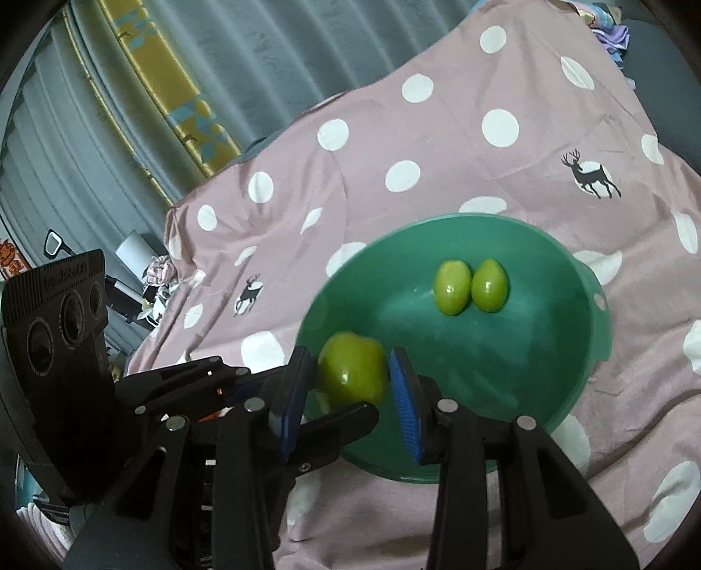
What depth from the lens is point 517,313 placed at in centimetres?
19.8

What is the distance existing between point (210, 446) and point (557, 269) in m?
0.207

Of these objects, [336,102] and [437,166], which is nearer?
[437,166]

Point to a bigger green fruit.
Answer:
[353, 373]

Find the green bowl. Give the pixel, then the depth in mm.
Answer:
(570,373), 115 mm

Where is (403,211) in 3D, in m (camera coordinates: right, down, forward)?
(0.079, -0.116, 0.399)

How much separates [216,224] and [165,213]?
2.340 ft

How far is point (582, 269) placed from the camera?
0.389 ft

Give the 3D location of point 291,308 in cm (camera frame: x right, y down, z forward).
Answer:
(-8.5, 3.1, 36.8)

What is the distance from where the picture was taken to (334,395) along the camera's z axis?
4.37 inches

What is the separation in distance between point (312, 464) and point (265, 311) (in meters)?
0.334

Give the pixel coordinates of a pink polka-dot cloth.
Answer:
[438,132]

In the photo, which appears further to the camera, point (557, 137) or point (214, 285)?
point (214, 285)

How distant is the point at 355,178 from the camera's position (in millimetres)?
498

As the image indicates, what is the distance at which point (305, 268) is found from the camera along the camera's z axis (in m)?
0.425

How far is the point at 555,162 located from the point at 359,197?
35.3 cm

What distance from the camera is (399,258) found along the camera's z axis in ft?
0.816

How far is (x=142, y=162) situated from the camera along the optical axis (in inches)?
31.13

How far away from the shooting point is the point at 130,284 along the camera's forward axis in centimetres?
125.2

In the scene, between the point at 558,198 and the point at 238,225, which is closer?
the point at 558,198
